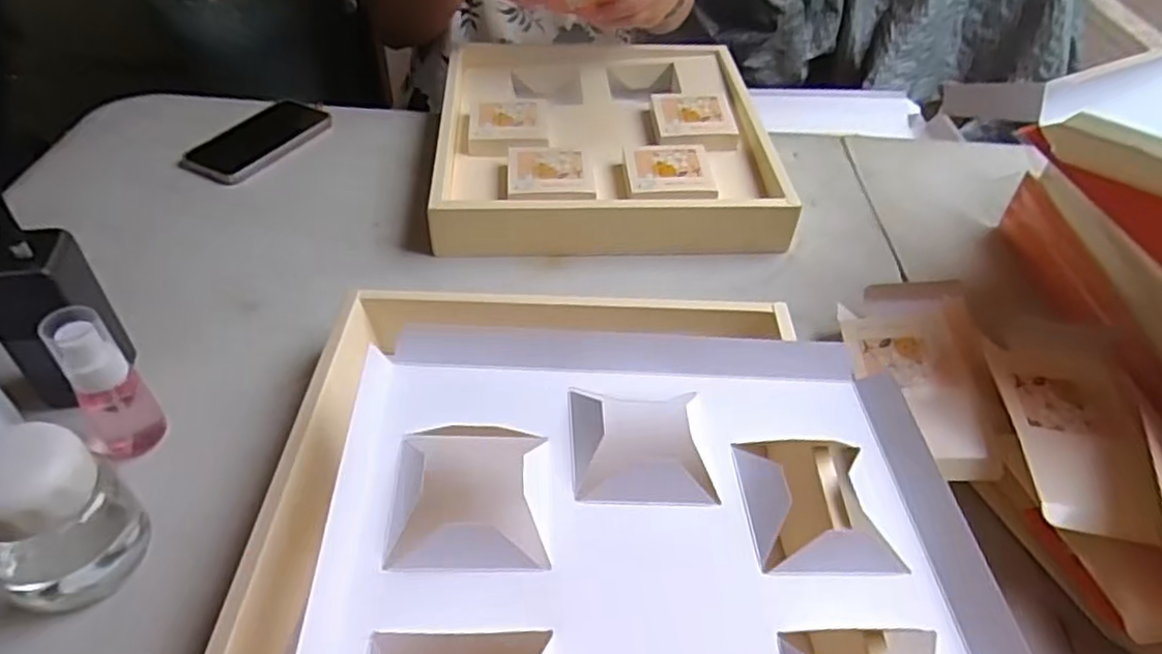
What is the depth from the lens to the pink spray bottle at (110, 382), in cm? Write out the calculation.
Edge pixels: (65, 306), (140, 456)
True size parallel to the image plane ≈ 11.2 cm
Size in the image = √((140 − 65)² + (456 − 306)²) = 168 px
Focal length ≈ 700 px
Depth = focal length × true size / size in the image = 700 × 11.2 / 168 = 46.7 cm
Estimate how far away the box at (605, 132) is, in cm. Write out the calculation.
Edge pixels: (426, 202), (800, 202)
True size parallel to the image plane ≈ 42.5 cm
Size in the image = 800 − 426 = 374 px
Depth = focal length × true size / size in the image = 700 × 42.5 / 374 = 79.5 cm
